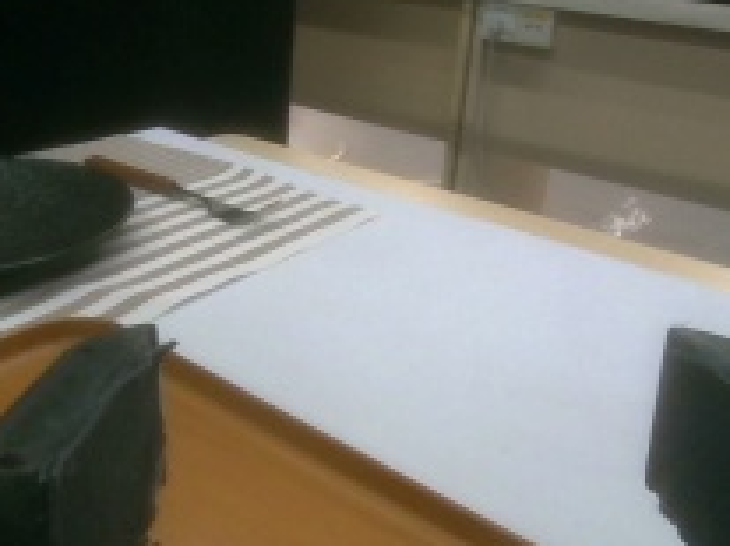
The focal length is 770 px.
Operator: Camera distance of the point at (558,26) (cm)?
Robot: 150.6 centimeters
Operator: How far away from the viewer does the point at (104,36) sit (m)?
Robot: 0.773 meters
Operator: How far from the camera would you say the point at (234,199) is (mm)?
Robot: 581 millimeters
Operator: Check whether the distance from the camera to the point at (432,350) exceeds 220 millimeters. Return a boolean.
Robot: true
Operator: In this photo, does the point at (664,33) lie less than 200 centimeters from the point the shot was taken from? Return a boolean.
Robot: true
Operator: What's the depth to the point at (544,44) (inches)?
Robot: 60.0 inches
